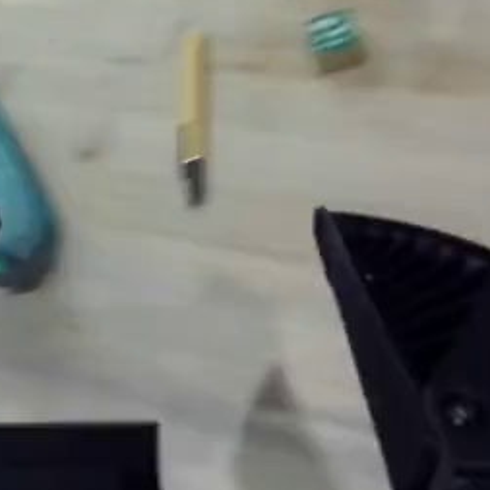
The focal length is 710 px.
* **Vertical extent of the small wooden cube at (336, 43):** 3.2 cm
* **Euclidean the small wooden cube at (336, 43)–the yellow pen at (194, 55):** 11.1 cm
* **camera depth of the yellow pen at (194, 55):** 54.3 cm
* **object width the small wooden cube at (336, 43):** 3.4 cm
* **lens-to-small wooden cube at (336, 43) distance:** 48.1 cm
